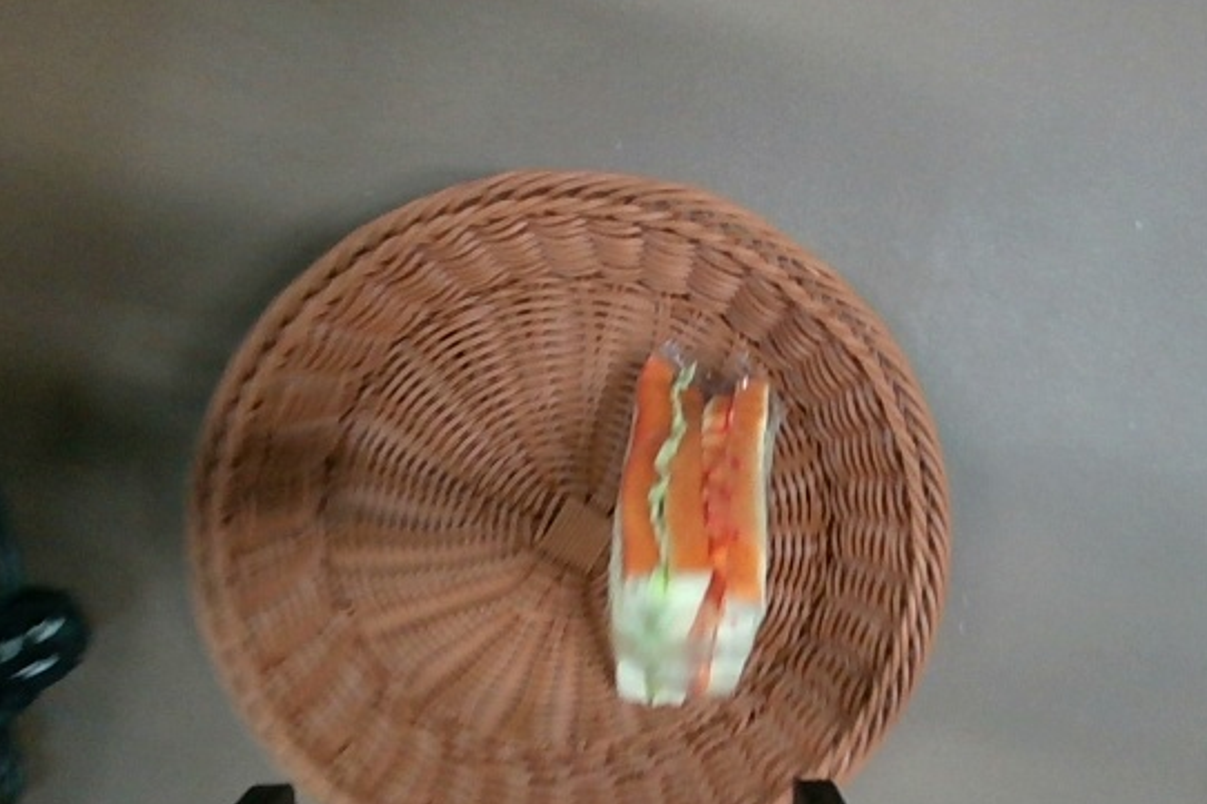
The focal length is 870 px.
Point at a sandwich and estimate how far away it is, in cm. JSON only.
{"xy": [689, 528], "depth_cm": 26.6}
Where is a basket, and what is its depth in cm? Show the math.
Location: (393, 350)
Edge pixels: (190, 531), (947, 531)
Apparent size = 947 - 190 = 757 px
Physical size ≈ 28.8 cm
Distance from the camera = focal length × physical size / apparent size = 870 × 28.8 / 757 = 33.1 cm
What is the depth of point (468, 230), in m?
0.31
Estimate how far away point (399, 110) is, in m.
0.34
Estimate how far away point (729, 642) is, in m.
0.28
